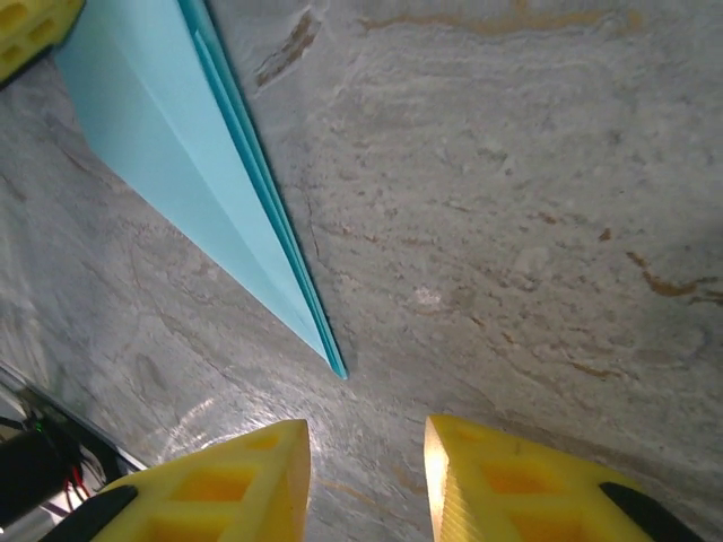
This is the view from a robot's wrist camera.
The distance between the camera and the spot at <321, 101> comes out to 9.8 centimetres.
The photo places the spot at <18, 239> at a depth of 28.0 centimetres.
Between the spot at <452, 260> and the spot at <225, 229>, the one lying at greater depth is the spot at <225, 229>.
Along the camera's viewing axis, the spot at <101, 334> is 24.3 centimetres out.
